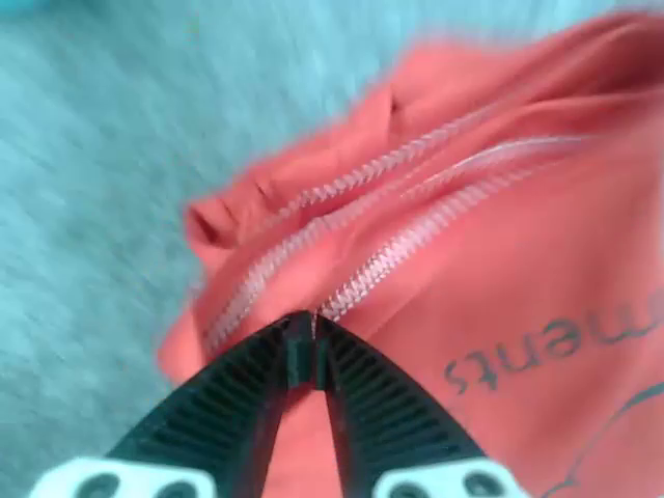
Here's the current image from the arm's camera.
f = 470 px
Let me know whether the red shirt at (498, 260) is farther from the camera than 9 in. no
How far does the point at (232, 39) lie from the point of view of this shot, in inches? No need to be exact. The point at (232, 39) sits about 5 in away.
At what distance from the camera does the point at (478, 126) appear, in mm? Close to 134 mm.
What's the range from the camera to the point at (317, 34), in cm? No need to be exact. It's roughly 13 cm from the lens.
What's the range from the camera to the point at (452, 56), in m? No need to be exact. About 0.13 m.
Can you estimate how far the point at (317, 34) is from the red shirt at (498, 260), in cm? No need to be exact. It's about 8 cm.
